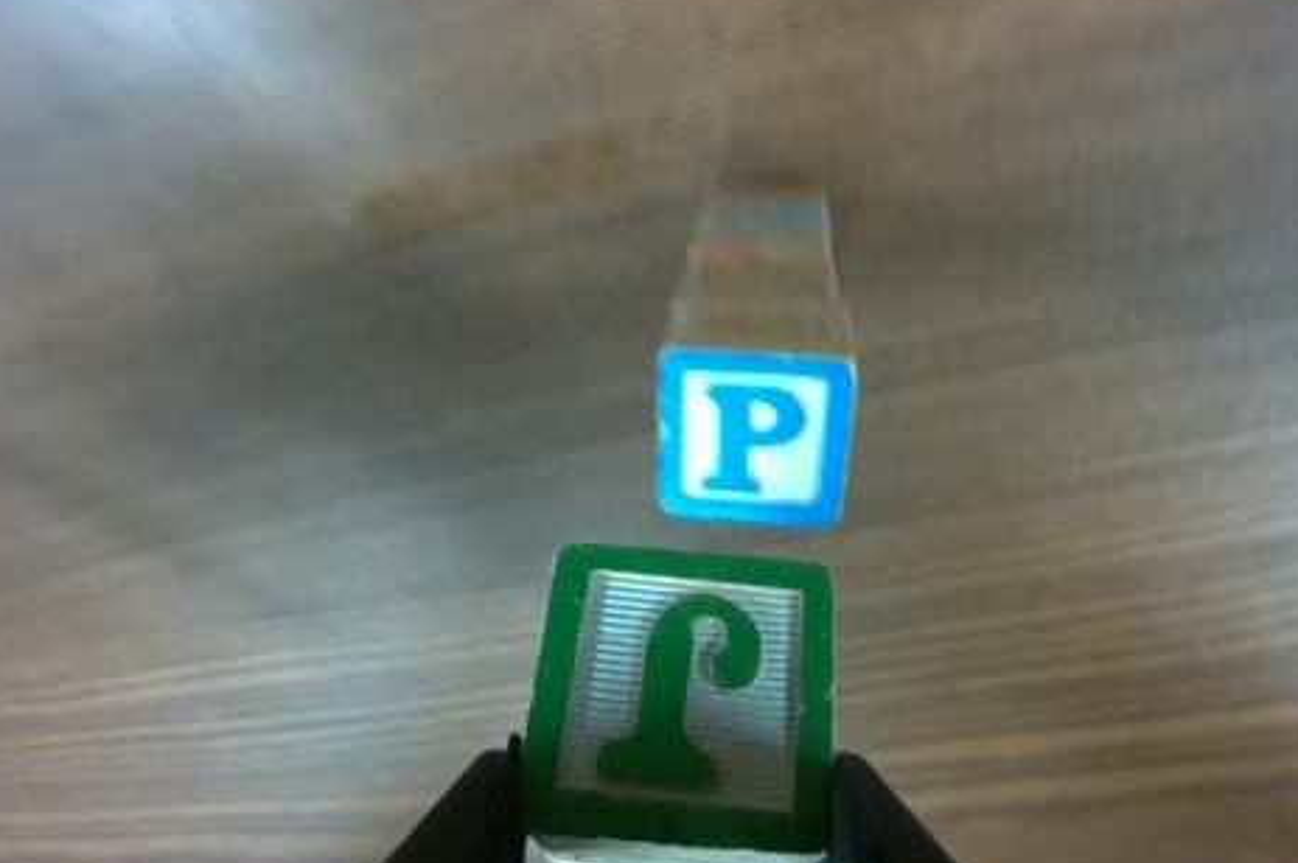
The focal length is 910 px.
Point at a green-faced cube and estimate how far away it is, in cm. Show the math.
Pixel: (682, 699)
Edges: (533, 703), (832, 726)
Size in pixels = √((832 - 533)² + (726 - 703)²) = 300 px
Physical size ≈ 3.1 cm
Depth = focal length · physical size / size in pixels = 910 · 3.1 / 300 = 9.4 cm
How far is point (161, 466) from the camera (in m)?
0.309
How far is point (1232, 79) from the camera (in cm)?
21.7
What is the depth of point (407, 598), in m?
0.323
